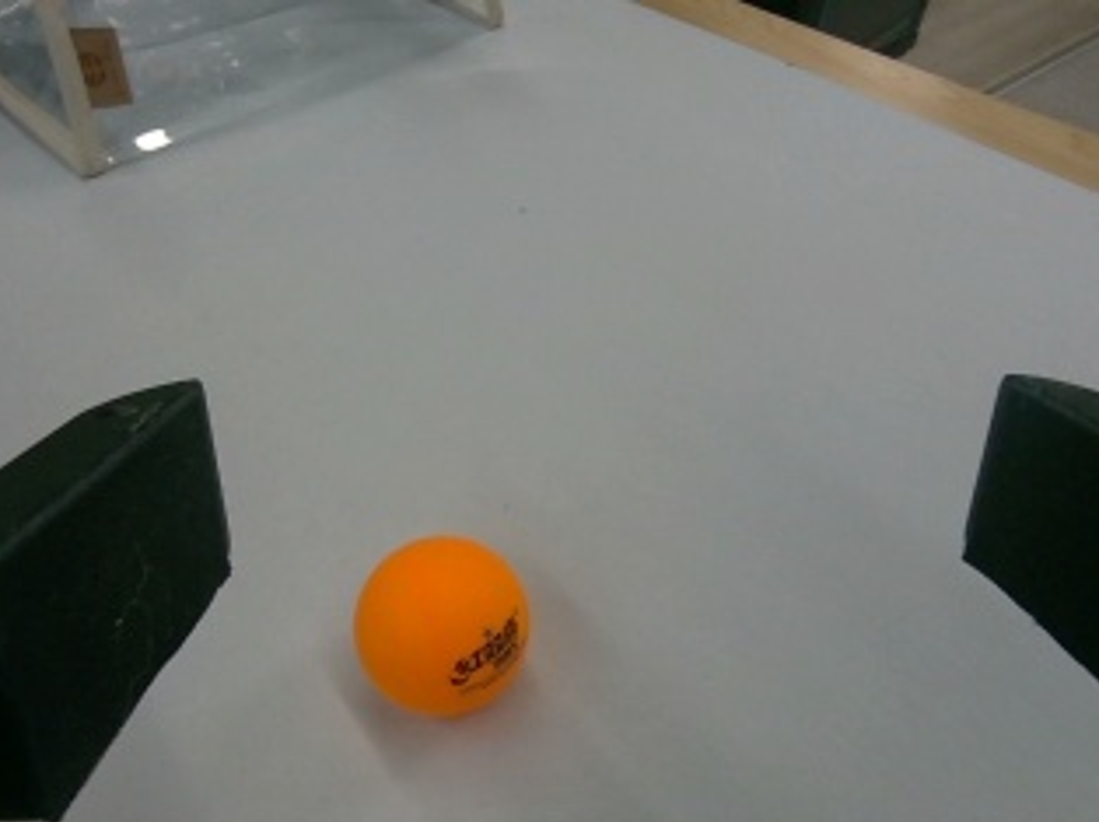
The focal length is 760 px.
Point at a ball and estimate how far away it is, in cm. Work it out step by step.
Pixel: (442, 624)
Endpoints: (442, 536), (442, 715)
Apparent size = 715 − 536 = 179 px
Real size ≈ 3.8 cm
Distance from the camera = focal length × real size ÷ apparent size = 760 × 3.8 ÷ 179 = 16.1 cm
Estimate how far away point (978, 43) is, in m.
1.968
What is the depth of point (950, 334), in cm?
26.4
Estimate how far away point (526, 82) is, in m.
0.402
